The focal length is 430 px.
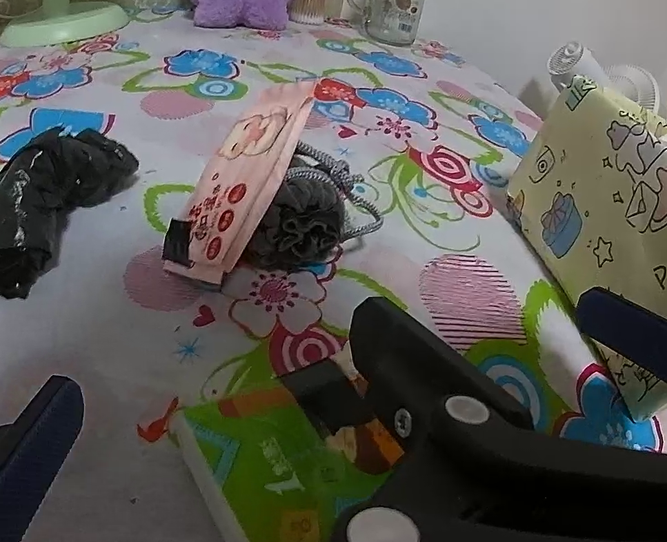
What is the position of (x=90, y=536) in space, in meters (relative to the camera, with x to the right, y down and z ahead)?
(-0.064, 0.077, 0.088)

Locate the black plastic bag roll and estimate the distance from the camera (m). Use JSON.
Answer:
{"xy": [45, 205], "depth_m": 0.139}

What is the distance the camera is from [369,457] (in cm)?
10.3

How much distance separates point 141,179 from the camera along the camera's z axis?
20.0 cm

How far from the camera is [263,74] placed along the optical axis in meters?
0.34

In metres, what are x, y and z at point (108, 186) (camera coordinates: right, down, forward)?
(-0.107, -0.041, 0.181)

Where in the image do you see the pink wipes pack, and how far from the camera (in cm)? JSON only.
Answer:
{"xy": [245, 178], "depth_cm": 15.3}

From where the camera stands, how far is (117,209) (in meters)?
0.18

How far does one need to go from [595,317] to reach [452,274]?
0.249 ft

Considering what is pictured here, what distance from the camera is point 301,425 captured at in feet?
0.34

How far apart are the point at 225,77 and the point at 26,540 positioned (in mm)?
342

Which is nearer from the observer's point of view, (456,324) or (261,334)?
(261,334)

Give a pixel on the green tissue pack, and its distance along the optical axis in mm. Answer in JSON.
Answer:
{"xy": [279, 460], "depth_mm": 97}

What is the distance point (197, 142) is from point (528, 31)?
79.5 centimetres

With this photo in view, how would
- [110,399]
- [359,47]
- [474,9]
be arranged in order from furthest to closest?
[474,9]
[359,47]
[110,399]

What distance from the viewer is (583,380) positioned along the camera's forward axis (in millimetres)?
172

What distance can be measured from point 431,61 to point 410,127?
267 mm

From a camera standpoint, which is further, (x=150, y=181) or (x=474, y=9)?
(x=474, y=9)

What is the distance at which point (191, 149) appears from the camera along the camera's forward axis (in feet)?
0.75

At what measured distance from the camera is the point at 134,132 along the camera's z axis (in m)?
0.23
